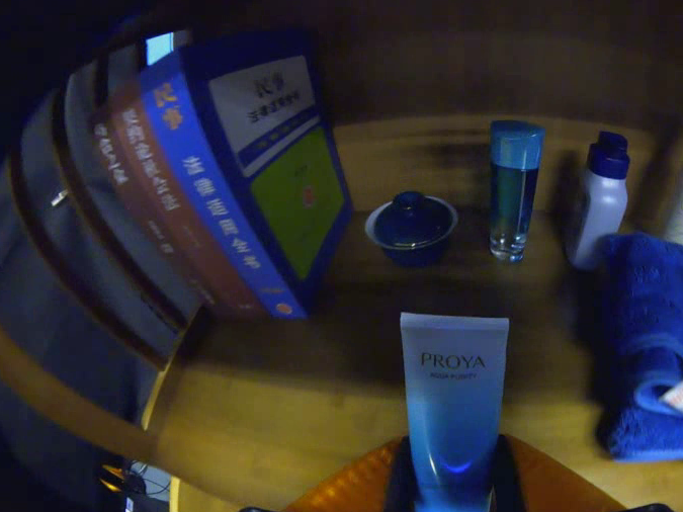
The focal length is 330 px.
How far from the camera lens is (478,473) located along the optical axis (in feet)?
0.294

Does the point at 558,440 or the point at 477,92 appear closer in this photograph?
the point at 558,440

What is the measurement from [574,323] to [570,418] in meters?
0.083

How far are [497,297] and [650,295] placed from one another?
0.119 m

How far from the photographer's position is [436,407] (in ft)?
0.326

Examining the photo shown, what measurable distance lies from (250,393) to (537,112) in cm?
35.2

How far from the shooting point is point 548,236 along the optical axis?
262 mm

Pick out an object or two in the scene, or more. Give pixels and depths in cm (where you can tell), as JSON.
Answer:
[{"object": "small dark blue lidded bowl", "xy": [411, 228], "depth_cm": 25.0}, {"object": "wooden countertop", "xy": [276, 410], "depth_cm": 21.0}, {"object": "wooden back panel", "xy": [489, 46]}, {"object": "blue-and-white squeeze tube", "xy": [453, 410], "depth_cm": 9.7}, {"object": "dark blue cap", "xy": [608, 157], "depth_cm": 16.6}]

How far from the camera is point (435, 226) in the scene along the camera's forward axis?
24.5 centimetres

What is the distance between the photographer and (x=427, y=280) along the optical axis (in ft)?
0.851

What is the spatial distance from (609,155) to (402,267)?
0.195 metres

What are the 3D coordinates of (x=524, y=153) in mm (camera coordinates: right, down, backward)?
(111, -83, -185)

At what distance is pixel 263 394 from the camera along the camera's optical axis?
0.223 meters

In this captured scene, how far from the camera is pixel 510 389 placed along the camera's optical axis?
0.169 meters

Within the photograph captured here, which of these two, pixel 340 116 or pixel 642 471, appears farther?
pixel 340 116

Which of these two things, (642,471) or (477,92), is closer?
(642,471)

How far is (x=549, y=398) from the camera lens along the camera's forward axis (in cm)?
15.3

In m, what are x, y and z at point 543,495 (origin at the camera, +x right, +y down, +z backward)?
(0.053, 0.080, -0.058)
